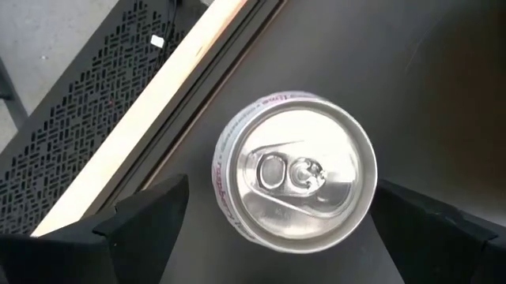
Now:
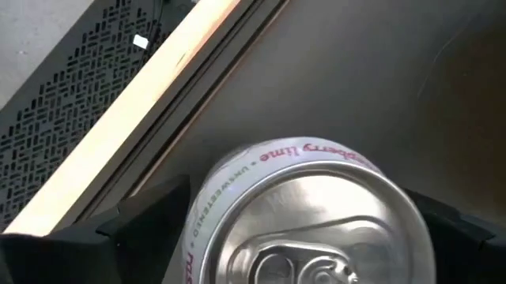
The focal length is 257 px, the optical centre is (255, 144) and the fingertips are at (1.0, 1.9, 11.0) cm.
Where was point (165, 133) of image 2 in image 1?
[188, 112]
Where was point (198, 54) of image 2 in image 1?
[214, 46]
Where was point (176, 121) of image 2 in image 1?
[196, 103]
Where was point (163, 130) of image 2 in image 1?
[183, 112]
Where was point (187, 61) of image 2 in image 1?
[205, 52]
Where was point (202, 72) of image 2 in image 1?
[216, 61]
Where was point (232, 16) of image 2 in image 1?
[240, 13]
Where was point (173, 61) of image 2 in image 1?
[193, 53]
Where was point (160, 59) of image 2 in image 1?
[181, 51]
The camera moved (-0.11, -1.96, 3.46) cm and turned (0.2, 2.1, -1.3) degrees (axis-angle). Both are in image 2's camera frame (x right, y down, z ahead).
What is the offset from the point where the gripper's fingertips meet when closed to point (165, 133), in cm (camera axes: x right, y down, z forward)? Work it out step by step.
In image 1: (188, 112)
Lens distortion: small
Without the rotation = (188, 112) rotated by (-0.2, -2.1, 1.3) degrees = (179, 111)
Disparity in y = 111 - 133 = -22 px
Pixels from centre = 111 - 144 = -33 px
Depth = (focal length * move down - pixels from centre * move ahead) / disparity = (257 * (-1.96) - (-33) * 3.46) / (-22) = (-503.72 - (-114.18)) / (-22) = -389.54 / (-22) = 17.7 cm
Right of the camera = (x - centre x) * depth / focal length = (165 - 255) * 17.7 / 257 = -6.2 cm
Down from the camera = (y - centre y) * depth / focal length = (133 - 144) * 17.7 / 257 = -0.8 cm
From the fingertips = (right, down, depth) - fingertips = (-6.2, -0.8, 17.7) - (1.0, 1.9, 11.0) = (-7.2, -2.7, 6.7) cm
Between the fingers? no
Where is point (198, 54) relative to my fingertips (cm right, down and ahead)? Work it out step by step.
In image 1: (214, 46)
Lens distortion: small
Without the rotation = (214, 46) rotated by (-0.2, -2.1, 1.3) degrees = (207, 45)
Disparity in x = 207 - 198 = 9 px, too small to triangulate
Depth by eye ~ 17.0 cm
Right of the camera = (x - centre x) * depth / focal length = (198 - 255) * 17.0 / 257 = -3.8 cm
Down from the camera = (y - centre y) * depth / focal length = (54 - 144) * 17.0 / 257 = -6.0 cm
From the fingertips = (right, down, depth) - fingertips = (-3.8, -6.0, 17.0) - (1.0, 1.9, 11.0) = (-4.8, -7.9, 6.0) cm
Between the fingers? no
